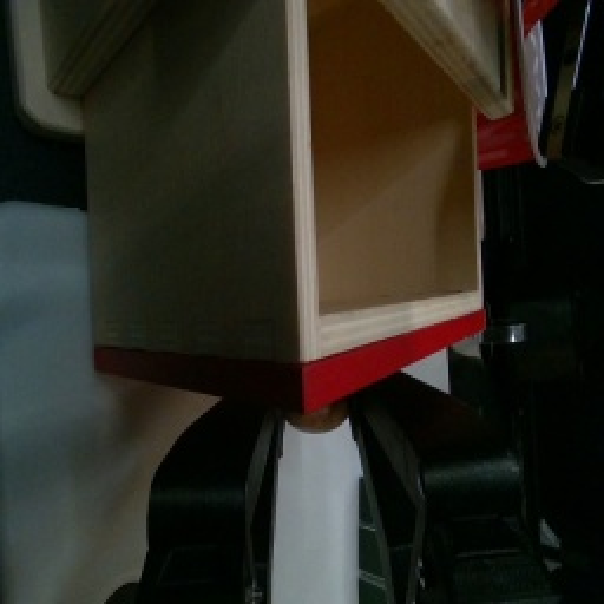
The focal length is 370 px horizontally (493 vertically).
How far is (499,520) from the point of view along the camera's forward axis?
0.072 m

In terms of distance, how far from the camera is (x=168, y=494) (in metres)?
0.070

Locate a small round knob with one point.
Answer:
(307, 421)

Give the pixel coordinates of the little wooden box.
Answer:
[204, 189]

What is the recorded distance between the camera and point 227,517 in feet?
0.227

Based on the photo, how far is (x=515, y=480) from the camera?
0.072 meters
